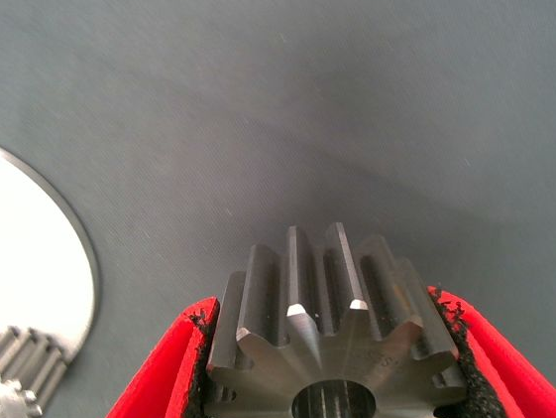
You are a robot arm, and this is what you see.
The depth of the surface at (68,392) is 20.1 centimeters.
Relative to the camera, the larger gear near (331,360) sits at a depth of 6.9 centimeters.
Looking at the surface at (434,126) and the surface at (208,19), what sits nearer the lens is the surface at (208,19).
The real-world distance between the larger gear near (331,360) and the surface at (68,392) is approximately 18.9 centimeters.
The surface at (426,31) sits 15.6 centimeters from the camera.
The camera sees the surface at (137,157) at a depth of 16.3 centimeters.
The surface at (137,69) has a depth from the camera of 15.1 centimeters.
The surface at (122,17) sits 14.4 centimeters from the camera.
